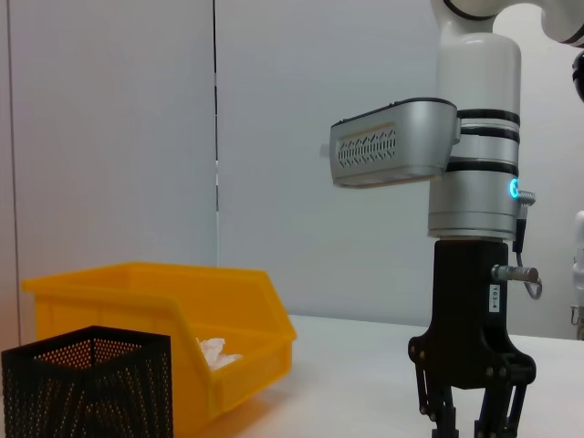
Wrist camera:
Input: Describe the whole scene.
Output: A white and silver robot arm with a black gripper reaches down over a white surface on the right. On the left, a black mesh container stands in front of a yellow plastic bin with something white and crumpled inside. Plain pale panels form the background.
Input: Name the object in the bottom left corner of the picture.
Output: It is a black mesh container with an open top.
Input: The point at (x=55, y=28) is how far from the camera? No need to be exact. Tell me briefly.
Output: I'd estimate 61 cm.
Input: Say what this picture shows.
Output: The picture shows a robot arm with a black gripper beside a yellow bin and a black mesh container on a white surface.
